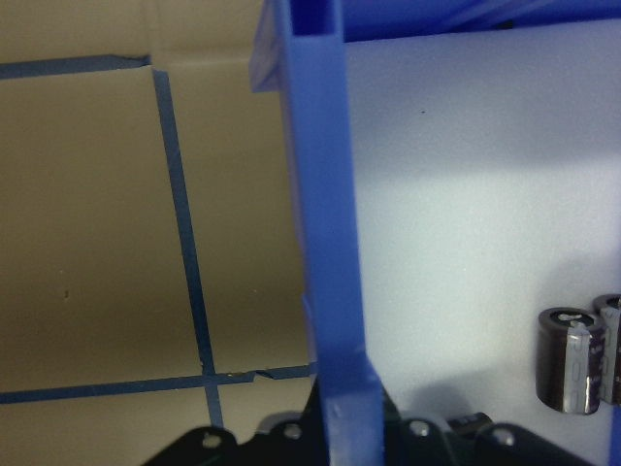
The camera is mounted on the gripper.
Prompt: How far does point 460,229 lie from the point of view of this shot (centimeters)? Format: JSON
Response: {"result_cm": 21.6}

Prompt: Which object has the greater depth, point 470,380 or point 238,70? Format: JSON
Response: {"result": "point 238,70"}

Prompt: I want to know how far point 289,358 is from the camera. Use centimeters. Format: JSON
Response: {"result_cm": 35.0}

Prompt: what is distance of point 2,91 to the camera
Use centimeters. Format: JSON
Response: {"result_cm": 30.0}

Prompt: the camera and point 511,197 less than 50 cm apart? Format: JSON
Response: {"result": true}

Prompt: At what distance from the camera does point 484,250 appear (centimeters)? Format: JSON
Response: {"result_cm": 22.0}

